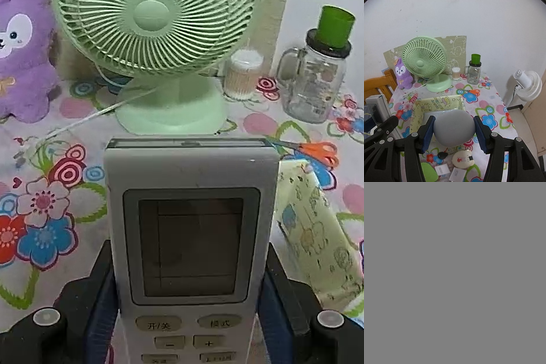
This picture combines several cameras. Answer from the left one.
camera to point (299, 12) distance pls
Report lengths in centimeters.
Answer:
55.6 cm
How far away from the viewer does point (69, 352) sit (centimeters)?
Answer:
7.1 cm
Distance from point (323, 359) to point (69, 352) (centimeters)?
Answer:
5.7 cm
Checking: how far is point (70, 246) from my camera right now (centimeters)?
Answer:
38.7 cm
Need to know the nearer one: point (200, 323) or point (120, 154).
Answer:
Point (120, 154)
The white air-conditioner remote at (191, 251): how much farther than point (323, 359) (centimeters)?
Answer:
2.5 cm
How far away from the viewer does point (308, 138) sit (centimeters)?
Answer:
53.3 cm
